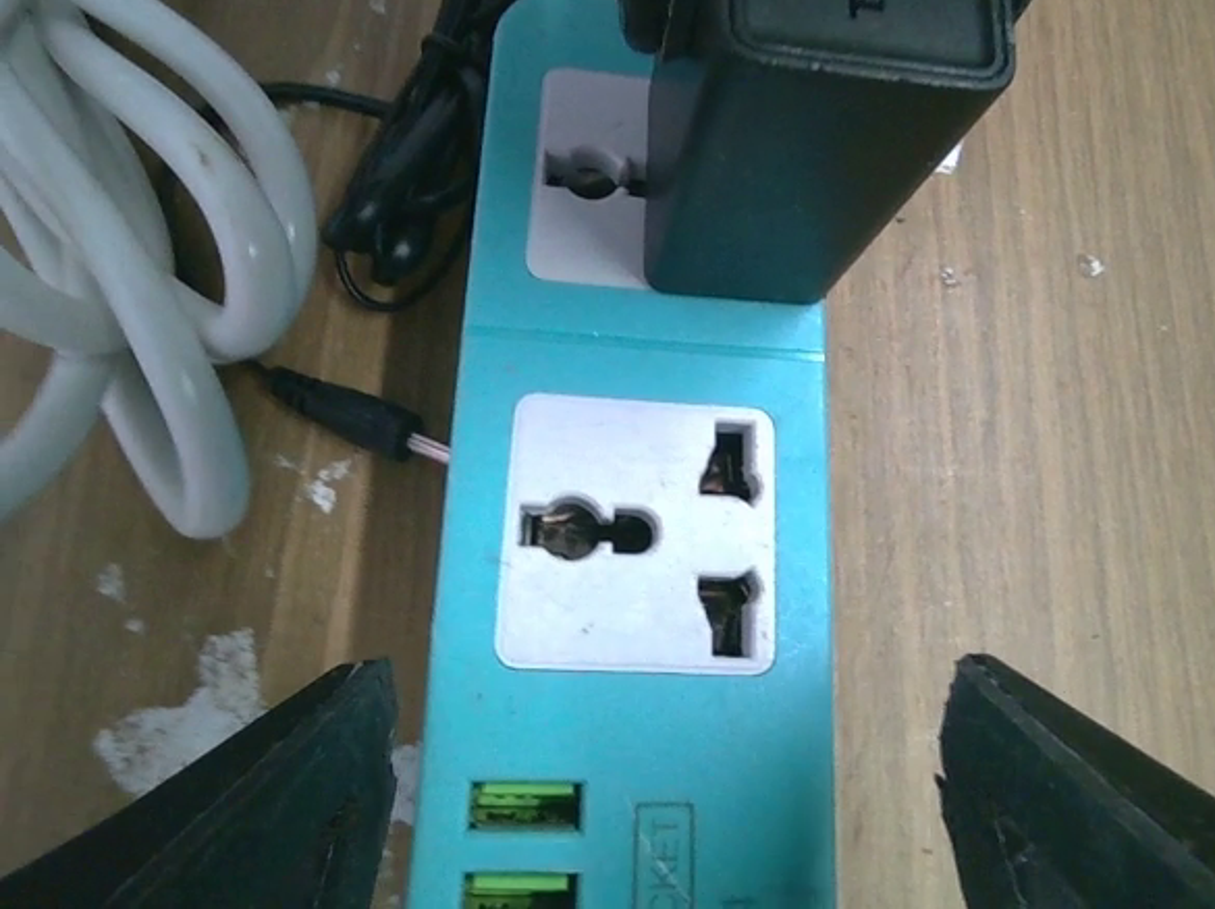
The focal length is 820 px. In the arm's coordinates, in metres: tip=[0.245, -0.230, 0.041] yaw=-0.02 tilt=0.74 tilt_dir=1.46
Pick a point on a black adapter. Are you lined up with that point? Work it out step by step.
Black adapter: pixel (833, 48)
Going straight down, the gripper lands at: (667, 710)
Error right in the picture ≈ 0.011 m
Error up in the picture ≈ 0.053 m
Picture right, in the arm's axes = (cos(yaw), sin(yaw)) = (cos(-0.02), sin(-0.02)) = (1.000, -0.020)
Picture up, in the arm's axes = (-sin(yaw), cos(yaw)) = (0.020, 1.000)
Move = error right × picture right + error up × picture up = 0.011 × (1.000, -0.020) + 0.053 × (0.020, 1.000) = (0.012, 0.053) m
Goal = tip + move = (0.245, -0.230) + (0.012, 0.053) = (0.257, -0.177) m
Distance to move = √(0.012² + 0.053²) = 0.054 m
Lined up (within 0.02 m)? 0.054 ≥ 0.02, so no
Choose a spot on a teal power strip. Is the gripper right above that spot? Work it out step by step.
Teal power strip: pixel (644, 785)
Going straight down, the gripper lands at: (667, 710)
Error right in the picture ≈ -0.003 m
Error up in the picture ≈ -0.009 m
Picture right, in the arm's axes = (cos(yaw), sin(yaw)) = (cos(-0.02), sin(-0.02)) = (1.000, -0.020)
Picture up, in the arm's axes = (-sin(yaw), cos(yaw)) = (0.020, 1.000)
Move = error right × picture right + error up × picture up = -0.003 × (1.000, -0.020) + (-0.009) × (0.020, 1.000) = (-0.003, -0.009) m
Goal = tip + move = (0.245, -0.230) + (-0.003, -0.009) = (0.242, -0.239) m
Distance to move = √((-0.003)² + (-0.009)²) = 0.009 m
Lined up (within 0.02 m)? 0.009 < 0.02, so yes
